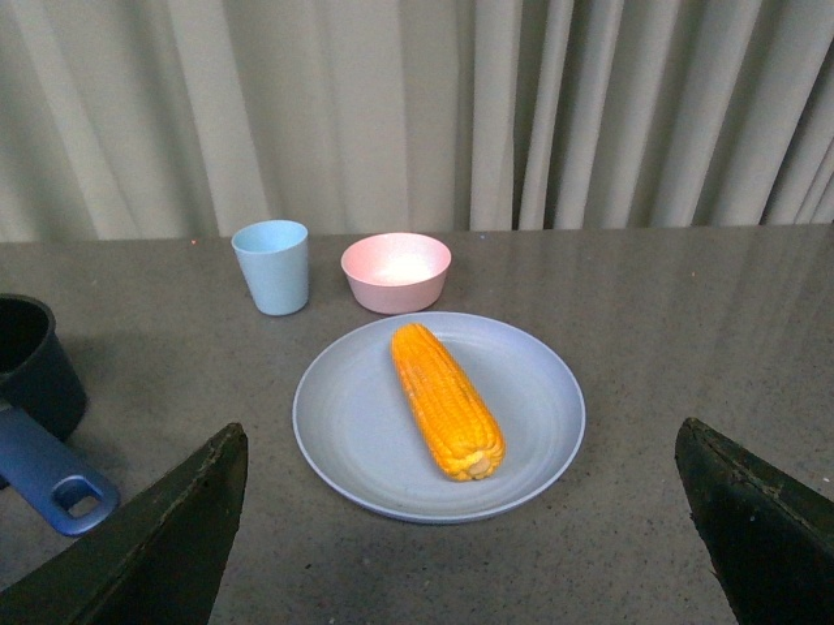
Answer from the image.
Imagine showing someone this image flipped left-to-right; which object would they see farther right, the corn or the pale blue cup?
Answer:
The pale blue cup.
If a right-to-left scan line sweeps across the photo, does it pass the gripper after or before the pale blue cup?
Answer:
Before.
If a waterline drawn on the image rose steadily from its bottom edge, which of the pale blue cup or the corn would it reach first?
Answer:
The corn.
